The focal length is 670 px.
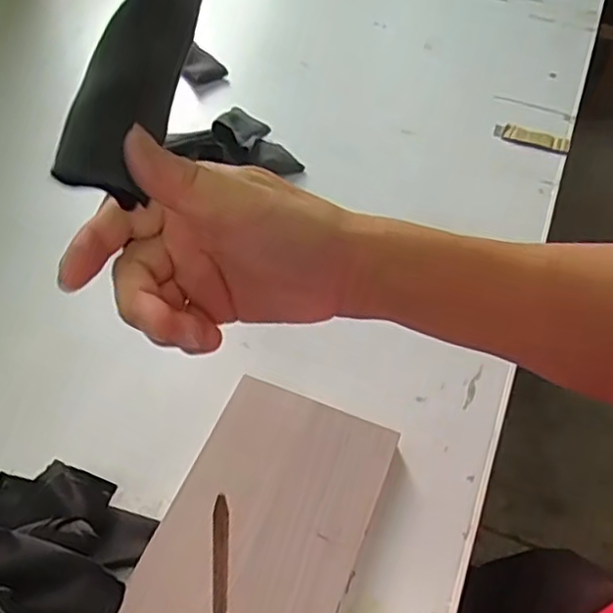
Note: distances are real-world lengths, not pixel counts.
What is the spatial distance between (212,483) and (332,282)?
18.6 cm

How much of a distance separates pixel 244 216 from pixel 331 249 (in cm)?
3.8

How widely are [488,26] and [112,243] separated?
0.733 metres

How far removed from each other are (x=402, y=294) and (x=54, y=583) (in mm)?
248

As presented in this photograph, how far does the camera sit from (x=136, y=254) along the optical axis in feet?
0.954

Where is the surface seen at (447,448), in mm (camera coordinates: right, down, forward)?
(100, 101, 473)

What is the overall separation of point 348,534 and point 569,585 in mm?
215

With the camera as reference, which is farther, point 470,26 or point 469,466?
point 470,26

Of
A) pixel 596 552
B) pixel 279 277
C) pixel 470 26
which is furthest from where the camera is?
pixel 596 552

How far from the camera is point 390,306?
1.021 feet

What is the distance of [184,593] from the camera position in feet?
1.259

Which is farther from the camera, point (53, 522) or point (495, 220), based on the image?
point (495, 220)

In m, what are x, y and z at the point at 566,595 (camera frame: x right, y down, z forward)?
(0.196, 0.218, 0.502)

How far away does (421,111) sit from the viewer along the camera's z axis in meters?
0.718

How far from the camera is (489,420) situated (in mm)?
486

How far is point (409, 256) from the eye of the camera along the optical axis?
0.290 metres

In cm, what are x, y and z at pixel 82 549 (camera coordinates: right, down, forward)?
(-12.5, 13.6, 37.3)

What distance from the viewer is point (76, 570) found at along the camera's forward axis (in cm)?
36.7

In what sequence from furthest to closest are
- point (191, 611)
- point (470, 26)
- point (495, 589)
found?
point (470, 26), point (495, 589), point (191, 611)

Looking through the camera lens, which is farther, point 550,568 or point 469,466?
point 550,568

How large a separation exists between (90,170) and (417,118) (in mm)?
536

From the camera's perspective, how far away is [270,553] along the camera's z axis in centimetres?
40.0

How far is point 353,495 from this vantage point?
0.420m
